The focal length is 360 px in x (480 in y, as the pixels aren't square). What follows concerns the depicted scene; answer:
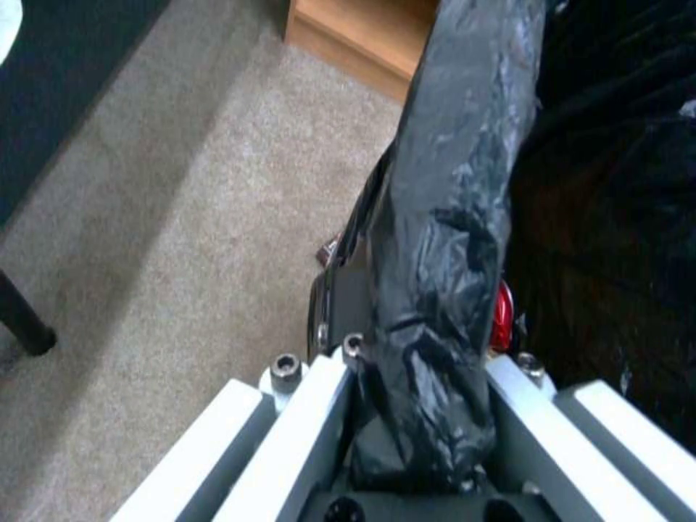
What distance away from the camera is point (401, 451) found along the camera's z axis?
71 mm

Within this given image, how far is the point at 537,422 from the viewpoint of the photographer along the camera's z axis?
0.235 ft

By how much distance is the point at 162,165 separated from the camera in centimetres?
55.4

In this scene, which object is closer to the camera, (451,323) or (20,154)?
(451,323)

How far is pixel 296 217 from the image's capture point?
60.3 cm

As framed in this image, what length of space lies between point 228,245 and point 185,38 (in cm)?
34.3

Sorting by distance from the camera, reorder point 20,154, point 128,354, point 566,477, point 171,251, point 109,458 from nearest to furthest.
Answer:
1. point 566,477
2. point 20,154
3. point 109,458
4. point 128,354
5. point 171,251

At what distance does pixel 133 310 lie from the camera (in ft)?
1.52

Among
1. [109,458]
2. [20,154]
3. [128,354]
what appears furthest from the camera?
[128,354]

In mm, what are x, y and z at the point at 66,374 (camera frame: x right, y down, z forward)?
(-329, 102, 413)

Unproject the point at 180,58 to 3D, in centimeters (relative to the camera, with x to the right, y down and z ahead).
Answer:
(-30.1, -27.5, 64.4)

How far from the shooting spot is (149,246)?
50.1cm

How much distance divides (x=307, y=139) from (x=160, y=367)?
1.288ft

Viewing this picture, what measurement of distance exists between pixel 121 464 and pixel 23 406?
115 mm

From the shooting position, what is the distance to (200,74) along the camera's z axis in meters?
0.65

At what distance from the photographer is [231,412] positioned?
0.08 m

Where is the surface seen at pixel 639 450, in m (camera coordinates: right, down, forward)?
(0.056, 0.027, 0.066)

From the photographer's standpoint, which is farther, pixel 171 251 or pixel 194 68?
pixel 194 68

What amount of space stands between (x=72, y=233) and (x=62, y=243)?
0.048ft

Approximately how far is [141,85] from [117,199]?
6.93 inches

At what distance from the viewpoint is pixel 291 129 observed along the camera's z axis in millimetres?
673

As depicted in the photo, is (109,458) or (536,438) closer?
(536,438)

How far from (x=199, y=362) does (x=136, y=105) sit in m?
0.35
